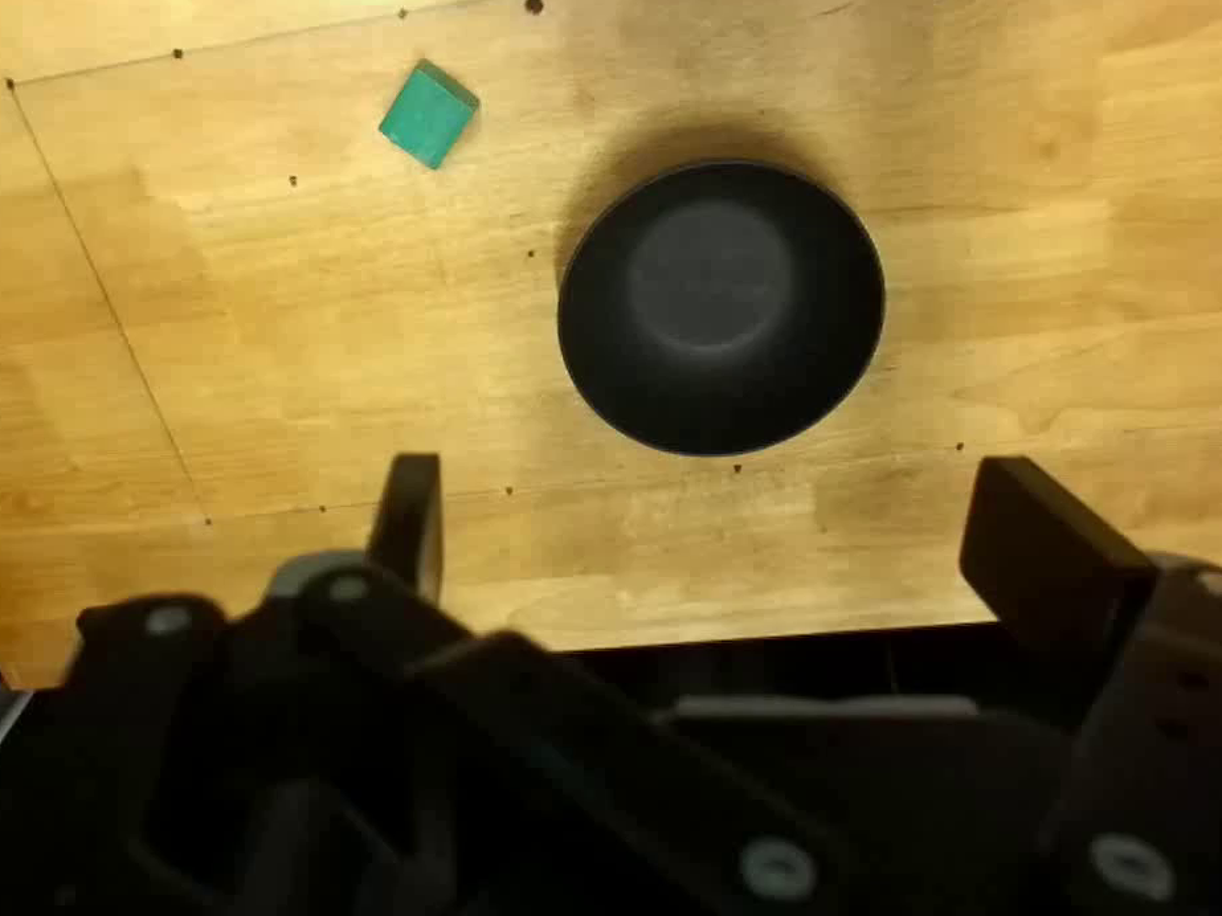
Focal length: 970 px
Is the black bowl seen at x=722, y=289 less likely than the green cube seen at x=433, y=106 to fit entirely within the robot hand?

Yes

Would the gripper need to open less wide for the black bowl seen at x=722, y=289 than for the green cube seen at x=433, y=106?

No

